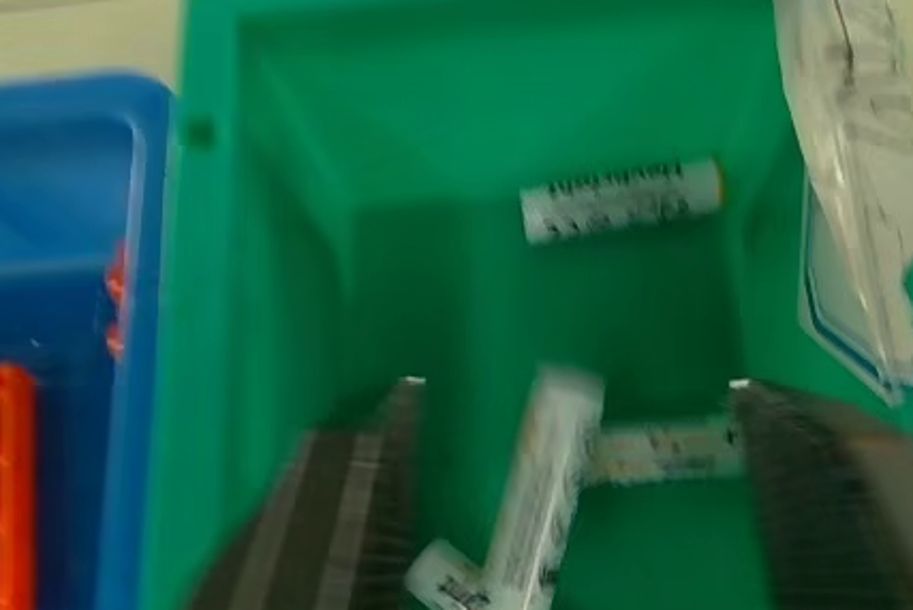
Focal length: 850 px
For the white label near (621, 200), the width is 0.5 inches.
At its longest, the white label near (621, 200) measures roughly 2.0 inches.
